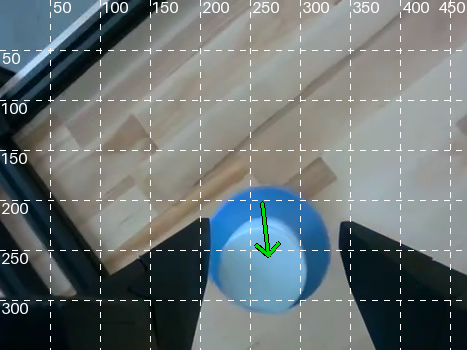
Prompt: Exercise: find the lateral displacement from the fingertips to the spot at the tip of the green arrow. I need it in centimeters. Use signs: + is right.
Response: -0.4

